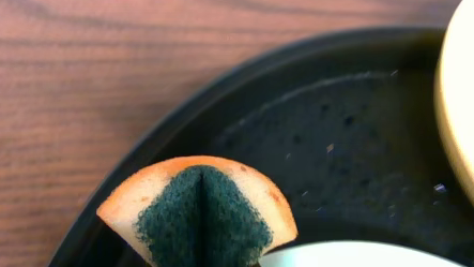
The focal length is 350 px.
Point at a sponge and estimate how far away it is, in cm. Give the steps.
Location: (199, 213)
Opposite edges: (149, 264), (252, 169)
Apparent span = √((252 − 149)² + (264 − 169)²) = 140 px
Physical span ≈ 3.1 cm
Distance from the camera = focal length × physical span ÷ apparent span = 350 × 3.1 ÷ 140 = 7.8 cm
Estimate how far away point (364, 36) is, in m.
0.18
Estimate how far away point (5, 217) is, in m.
0.14
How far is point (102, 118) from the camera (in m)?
0.17
